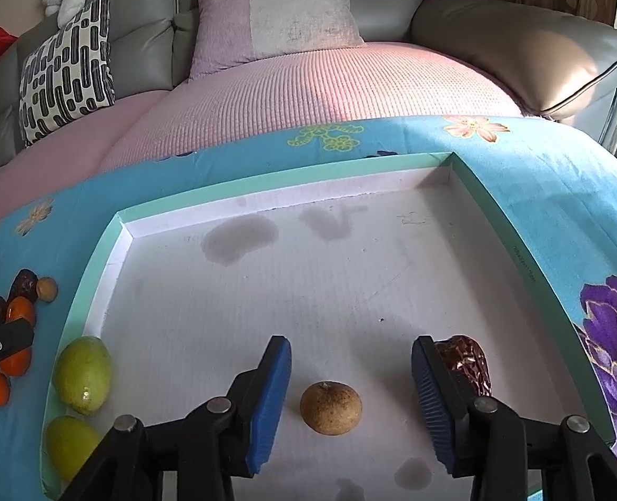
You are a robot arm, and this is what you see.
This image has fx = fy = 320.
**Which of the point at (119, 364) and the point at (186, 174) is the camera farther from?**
the point at (186, 174)

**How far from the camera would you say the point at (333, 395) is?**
about 12.7 cm

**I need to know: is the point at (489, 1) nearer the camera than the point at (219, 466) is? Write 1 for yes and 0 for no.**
0

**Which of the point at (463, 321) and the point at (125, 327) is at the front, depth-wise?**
the point at (463, 321)

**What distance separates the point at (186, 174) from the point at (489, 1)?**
about 78.5 cm

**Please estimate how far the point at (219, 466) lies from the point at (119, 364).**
about 16.3 cm

